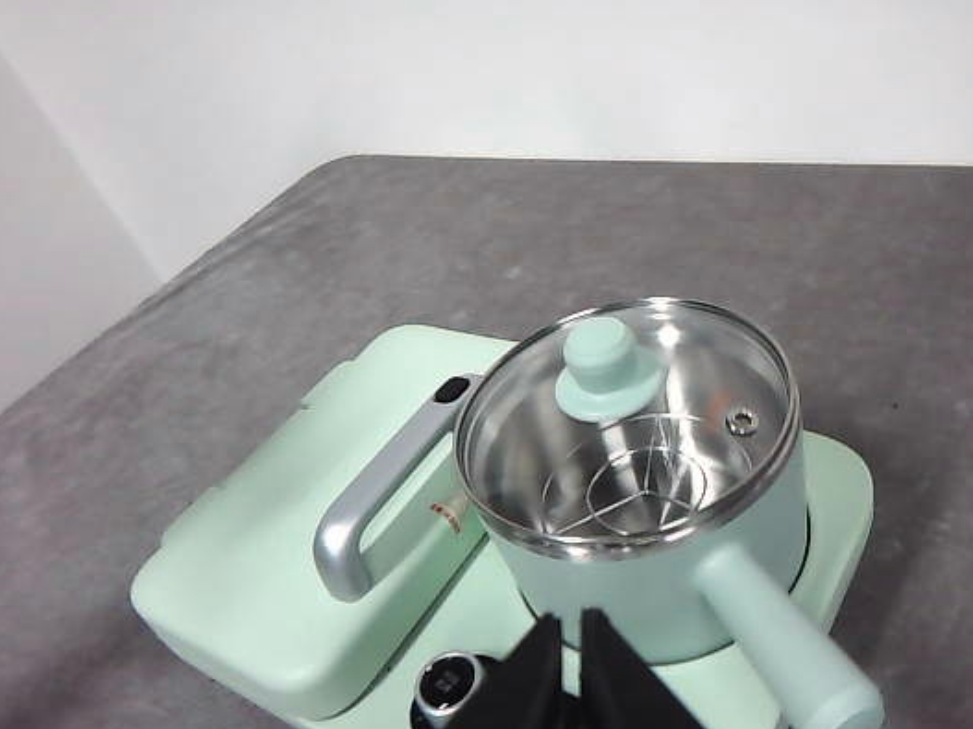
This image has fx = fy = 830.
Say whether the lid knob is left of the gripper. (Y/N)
N.
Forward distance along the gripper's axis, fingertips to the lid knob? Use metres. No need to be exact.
Approximately 0.24 m.
